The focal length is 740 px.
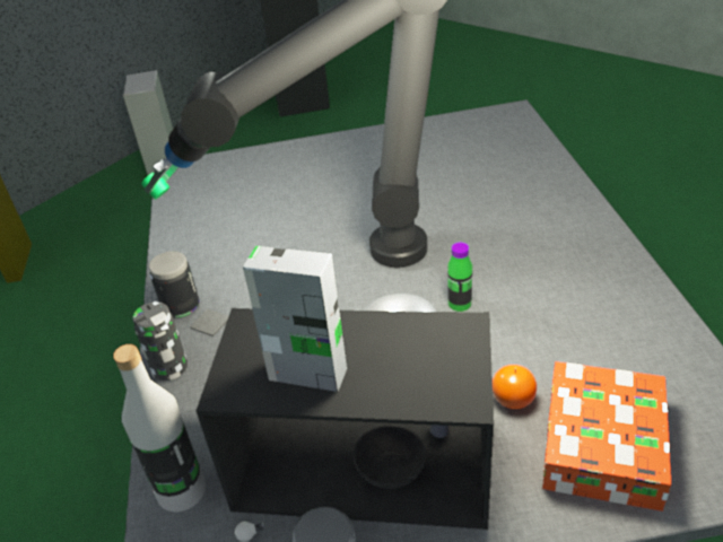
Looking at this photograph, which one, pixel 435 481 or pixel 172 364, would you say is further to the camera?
pixel 172 364

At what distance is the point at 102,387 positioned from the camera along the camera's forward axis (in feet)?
8.24

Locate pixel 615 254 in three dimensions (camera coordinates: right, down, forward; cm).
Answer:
(49.1, -3.2, 145.8)

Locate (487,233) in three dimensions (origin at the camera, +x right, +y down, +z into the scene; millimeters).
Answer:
(260, -78, 1543)

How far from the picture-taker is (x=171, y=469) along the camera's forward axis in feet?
3.35

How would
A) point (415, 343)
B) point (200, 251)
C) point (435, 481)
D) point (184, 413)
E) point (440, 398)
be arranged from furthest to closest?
point (200, 251)
point (184, 413)
point (435, 481)
point (415, 343)
point (440, 398)

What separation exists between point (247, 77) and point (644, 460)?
0.82m

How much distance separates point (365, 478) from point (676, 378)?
53.7 cm

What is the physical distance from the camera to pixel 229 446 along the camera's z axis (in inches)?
41.25

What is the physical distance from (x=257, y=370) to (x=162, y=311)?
32.5cm

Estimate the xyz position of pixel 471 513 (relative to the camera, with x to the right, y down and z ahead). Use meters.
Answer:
(0.154, 0.340, 1.042)

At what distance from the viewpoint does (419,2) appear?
1.14m

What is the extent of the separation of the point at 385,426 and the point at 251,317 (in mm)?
267

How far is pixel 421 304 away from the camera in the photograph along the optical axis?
1.37 meters

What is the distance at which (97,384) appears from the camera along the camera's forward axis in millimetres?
2525

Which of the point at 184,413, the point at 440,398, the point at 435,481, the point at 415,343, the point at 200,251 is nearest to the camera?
the point at 440,398

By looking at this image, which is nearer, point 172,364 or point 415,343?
point 415,343

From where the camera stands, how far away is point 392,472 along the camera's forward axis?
1.10 m

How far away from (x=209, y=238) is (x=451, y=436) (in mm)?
738

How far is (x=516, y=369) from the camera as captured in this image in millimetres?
1165

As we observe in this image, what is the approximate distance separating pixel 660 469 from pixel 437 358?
0.34 meters

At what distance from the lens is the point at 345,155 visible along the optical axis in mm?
1831
